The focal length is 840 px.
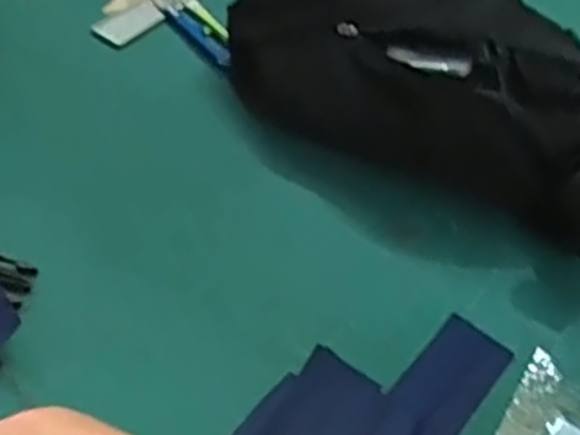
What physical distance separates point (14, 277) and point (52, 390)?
7.7 cm

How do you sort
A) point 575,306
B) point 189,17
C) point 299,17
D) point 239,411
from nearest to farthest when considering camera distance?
1. point 239,411
2. point 575,306
3. point 299,17
4. point 189,17

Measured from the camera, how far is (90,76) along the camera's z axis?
1.910 feet

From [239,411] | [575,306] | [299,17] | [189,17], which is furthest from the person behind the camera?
[189,17]

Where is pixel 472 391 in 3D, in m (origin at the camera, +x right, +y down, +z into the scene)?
(0.095, 0.091, 0.437)

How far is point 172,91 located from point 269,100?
0.240ft

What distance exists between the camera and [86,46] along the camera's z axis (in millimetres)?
599

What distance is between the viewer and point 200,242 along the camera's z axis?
0.488m

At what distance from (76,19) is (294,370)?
0.325 m

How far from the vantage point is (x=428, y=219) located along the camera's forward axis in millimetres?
498

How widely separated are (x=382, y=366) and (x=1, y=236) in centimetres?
23.4

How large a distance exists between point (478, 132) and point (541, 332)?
0.117 m

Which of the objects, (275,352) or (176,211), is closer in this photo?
(275,352)

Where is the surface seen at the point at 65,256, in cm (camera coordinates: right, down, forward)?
(-12.8, 2.2, 48.6)

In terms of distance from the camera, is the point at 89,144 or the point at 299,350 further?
the point at 89,144

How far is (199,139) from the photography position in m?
0.539

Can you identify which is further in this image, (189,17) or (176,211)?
(189,17)

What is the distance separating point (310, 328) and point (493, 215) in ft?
0.413

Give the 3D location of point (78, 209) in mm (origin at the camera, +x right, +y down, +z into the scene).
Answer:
(-128, -5, 512)

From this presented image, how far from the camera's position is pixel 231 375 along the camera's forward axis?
17.23 inches

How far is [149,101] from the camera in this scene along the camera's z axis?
0.565m

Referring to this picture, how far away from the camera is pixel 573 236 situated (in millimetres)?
478

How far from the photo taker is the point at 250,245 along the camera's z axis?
1.588ft
